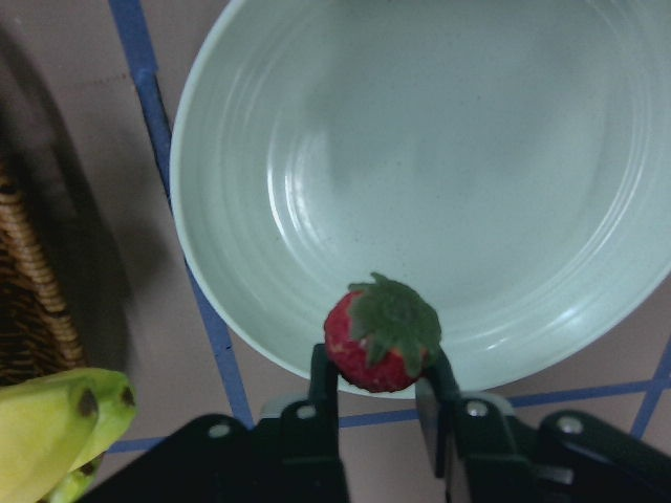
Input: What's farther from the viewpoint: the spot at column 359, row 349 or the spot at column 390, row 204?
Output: the spot at column 390, row 204
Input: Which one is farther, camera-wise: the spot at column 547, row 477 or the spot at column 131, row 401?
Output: the spot at column 131, row 401
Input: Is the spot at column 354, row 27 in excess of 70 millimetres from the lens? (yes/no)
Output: yes
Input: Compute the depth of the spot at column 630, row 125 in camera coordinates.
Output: 181 millimetres
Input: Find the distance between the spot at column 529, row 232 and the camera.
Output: 208 millimetres
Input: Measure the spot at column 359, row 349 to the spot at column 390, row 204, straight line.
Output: 82 millimetres
